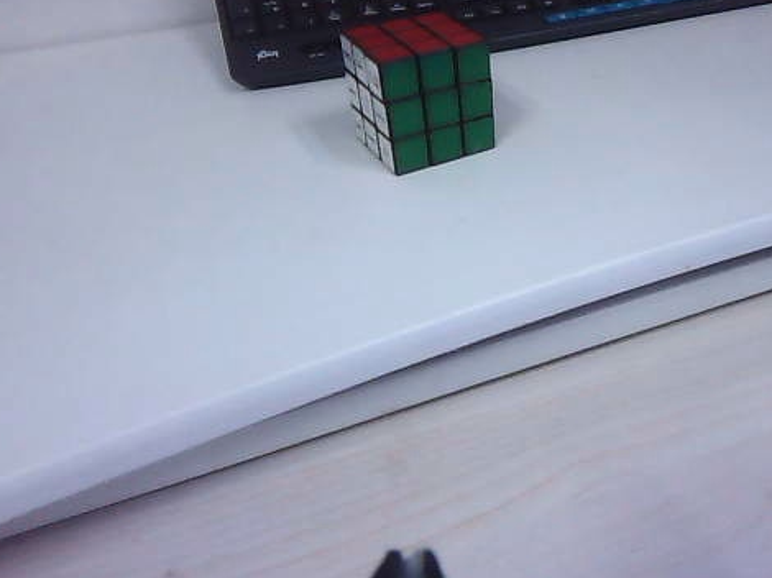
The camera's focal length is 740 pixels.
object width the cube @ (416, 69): 0.07m
